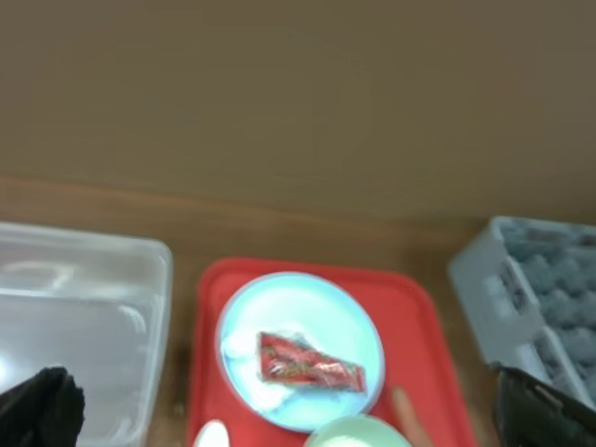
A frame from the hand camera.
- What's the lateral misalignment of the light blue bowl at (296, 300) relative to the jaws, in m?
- Right: 0.011 m.
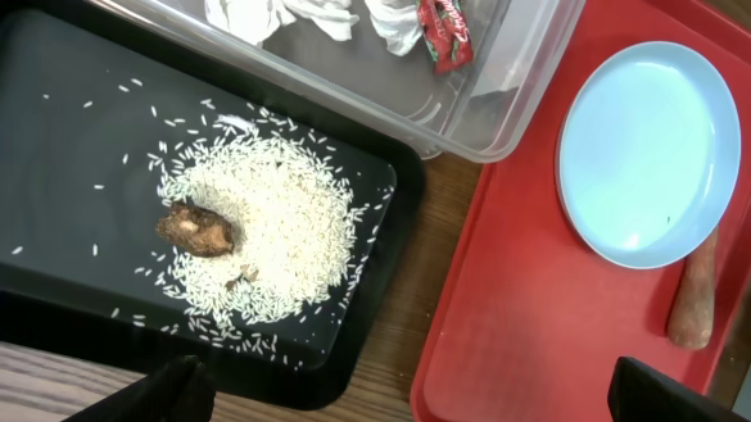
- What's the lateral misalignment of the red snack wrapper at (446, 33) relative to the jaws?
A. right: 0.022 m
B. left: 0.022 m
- A.
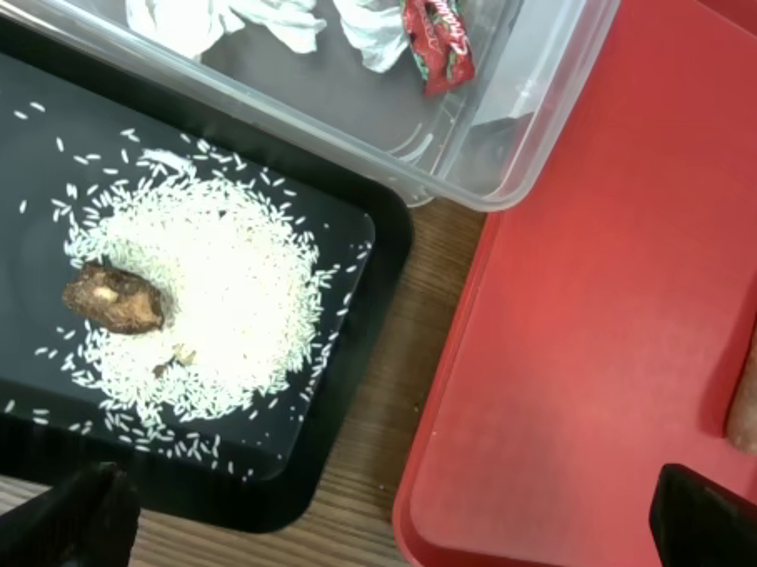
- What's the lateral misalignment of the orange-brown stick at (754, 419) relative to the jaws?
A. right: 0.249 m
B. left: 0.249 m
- A.
